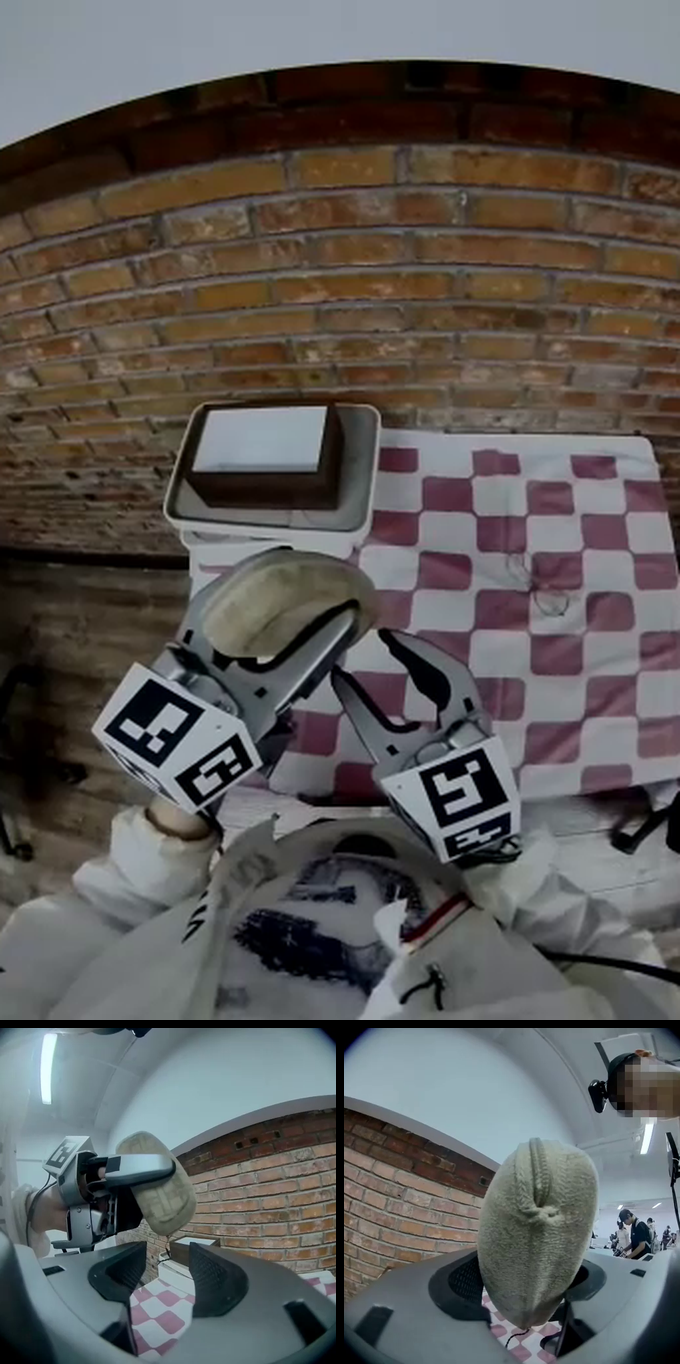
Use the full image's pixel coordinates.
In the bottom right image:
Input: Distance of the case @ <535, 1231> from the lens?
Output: 2.2 in.
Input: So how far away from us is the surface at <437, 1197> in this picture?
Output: 14.6 in.
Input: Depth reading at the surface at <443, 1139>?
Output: 12.1 in.
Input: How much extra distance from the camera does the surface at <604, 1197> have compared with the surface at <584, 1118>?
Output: 49.2 in.
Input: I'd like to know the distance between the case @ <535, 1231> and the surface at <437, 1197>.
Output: 18.0 in.
